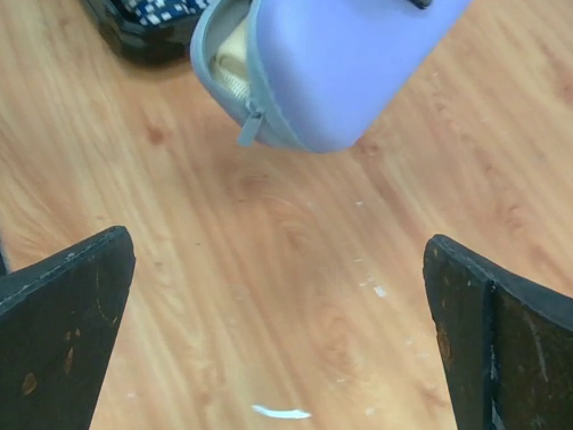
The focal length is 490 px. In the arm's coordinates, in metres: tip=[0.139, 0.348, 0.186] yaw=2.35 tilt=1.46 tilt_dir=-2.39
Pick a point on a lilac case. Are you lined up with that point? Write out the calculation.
Lilac case: pixel (335, 40)
Going straight down, the gripper lands at: (212, 367)
Error right in the image ≈ 0.018 m
Error up in the image ≈ 0.079 m
Image right, in the arm's axes = (cos(yaw), sin(yaw)) = (cos(2.35), sin(2.35)) = (-0.703, 0.711)
Image up, in the arm's axes = (-sin(yaw), cos(yaw)) = (-0.711, -0.703)
Move = error right · image right + error up · image up = 0.018 · (-0.703, 0.711) + 0.079 · (-0.711, -0.703) = (-0.069, -0.043) m
Goal = tip + move = (0.139, 0.348) + (-0.069, -0.043) = (0.070, 0.305) m
Length of the move = √((-0.069)² + (-0.043)²) = 0.081 m
Lined up (within 0.02 m)? 0.081 ≥ 0.02, so no
